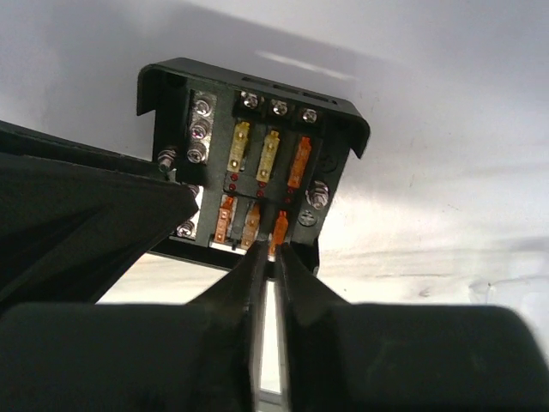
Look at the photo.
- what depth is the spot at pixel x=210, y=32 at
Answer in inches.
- ~6 in
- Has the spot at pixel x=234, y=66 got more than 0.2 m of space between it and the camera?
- no
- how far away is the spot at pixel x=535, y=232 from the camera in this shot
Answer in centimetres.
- ~18 cm
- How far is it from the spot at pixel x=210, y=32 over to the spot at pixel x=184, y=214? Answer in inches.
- ~3 in
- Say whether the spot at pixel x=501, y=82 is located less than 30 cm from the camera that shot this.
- yes
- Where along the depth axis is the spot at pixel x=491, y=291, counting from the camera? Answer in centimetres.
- ~20 cm
